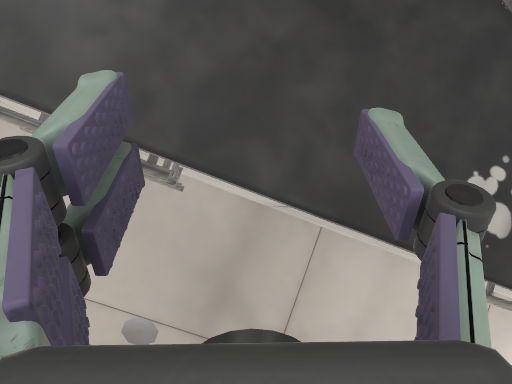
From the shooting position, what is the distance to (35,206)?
7.5cm

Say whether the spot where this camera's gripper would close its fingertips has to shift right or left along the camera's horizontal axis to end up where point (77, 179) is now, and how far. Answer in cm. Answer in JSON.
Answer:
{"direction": "left", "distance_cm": 4.0}

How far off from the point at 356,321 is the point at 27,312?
125.1 centimetres

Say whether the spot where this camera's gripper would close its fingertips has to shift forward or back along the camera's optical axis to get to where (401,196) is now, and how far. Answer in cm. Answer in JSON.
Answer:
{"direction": "back", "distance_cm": 2.6}

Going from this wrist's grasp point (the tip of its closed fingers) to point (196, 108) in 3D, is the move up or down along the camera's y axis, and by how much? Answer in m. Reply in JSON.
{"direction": "up", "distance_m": 0.048}

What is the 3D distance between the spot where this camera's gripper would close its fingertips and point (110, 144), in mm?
42

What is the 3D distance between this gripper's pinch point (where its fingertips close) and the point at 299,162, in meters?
0.177

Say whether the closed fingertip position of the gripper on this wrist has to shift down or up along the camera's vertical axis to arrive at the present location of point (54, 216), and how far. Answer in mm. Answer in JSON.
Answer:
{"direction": "down", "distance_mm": 19}

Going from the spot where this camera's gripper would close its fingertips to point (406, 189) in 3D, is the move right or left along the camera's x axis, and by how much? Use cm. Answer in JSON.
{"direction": "right", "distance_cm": 4.1}

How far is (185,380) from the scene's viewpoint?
21 mm

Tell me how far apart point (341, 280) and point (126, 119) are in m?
1.148

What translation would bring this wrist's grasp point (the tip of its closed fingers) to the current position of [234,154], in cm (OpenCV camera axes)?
(-1.3, -1.5, 16.6)

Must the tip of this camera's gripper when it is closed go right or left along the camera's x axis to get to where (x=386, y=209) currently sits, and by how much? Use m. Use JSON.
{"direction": "right", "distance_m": 0.041}

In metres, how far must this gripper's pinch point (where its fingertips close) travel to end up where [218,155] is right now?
0.167

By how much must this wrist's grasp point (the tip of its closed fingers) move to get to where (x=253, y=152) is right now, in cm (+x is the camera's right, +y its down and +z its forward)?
(0.1, -1.6, 16.8)

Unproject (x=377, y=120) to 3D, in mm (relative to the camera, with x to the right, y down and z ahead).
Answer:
(39, -23, 130)

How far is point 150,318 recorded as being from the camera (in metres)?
1.117

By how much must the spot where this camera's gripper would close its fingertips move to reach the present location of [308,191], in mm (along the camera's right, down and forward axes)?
(43, 13, 174)

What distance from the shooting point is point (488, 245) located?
1.071 ft

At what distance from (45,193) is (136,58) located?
0.225 m
